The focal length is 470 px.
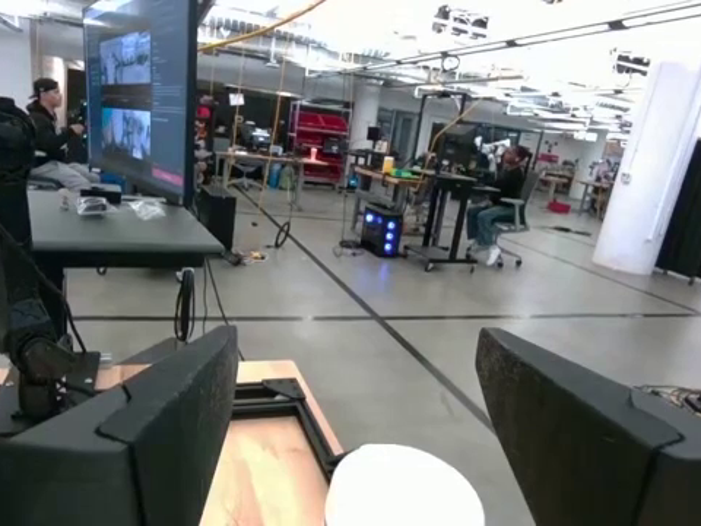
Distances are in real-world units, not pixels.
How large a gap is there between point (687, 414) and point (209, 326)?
305.3cm

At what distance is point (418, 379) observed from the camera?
108.83 inches

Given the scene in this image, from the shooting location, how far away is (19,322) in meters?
0.55

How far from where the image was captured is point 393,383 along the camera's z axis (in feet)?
8.74

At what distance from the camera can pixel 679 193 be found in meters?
5.69

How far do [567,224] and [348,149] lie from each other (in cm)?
335.6

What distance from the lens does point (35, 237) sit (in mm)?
942

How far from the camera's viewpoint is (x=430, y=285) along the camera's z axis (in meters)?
4.41

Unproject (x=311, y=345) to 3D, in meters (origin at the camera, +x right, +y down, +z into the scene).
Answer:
(-0.246, 0.512, 2.940)

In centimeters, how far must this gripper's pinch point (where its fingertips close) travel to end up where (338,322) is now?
326.0

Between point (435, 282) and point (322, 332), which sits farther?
point (435, 282)

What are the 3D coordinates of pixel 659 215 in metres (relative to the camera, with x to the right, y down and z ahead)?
(3.379, -0.522, 5.450)

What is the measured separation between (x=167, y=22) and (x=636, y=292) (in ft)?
18.29

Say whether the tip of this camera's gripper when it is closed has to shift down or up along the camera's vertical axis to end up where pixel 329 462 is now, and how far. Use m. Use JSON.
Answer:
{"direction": "down", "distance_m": 0.245}

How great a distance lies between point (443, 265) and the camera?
513.7 centimetres

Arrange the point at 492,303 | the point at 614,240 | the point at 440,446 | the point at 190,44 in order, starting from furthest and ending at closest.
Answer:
the point at 614,240, the point at 492,303, the point at 440,446, the point at 190,44

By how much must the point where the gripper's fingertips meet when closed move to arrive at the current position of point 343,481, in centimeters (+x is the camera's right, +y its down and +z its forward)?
(-0.7, 13.3, 22.0)

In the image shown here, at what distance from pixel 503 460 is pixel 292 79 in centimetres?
482.2

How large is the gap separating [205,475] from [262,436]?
64.5cm

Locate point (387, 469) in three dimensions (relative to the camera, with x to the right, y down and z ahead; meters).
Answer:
(0.027, 0.151, 0.348)

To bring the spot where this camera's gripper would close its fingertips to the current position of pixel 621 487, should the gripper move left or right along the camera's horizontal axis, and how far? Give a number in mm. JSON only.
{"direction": "right", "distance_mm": 34}

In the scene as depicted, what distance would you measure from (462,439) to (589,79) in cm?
518.5

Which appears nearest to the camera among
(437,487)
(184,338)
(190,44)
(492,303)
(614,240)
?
(437,487)

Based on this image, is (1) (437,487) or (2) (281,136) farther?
(2) (281,136)

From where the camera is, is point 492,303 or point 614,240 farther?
point 614,240

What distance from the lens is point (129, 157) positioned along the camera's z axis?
1071 millimetres

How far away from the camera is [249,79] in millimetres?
5427
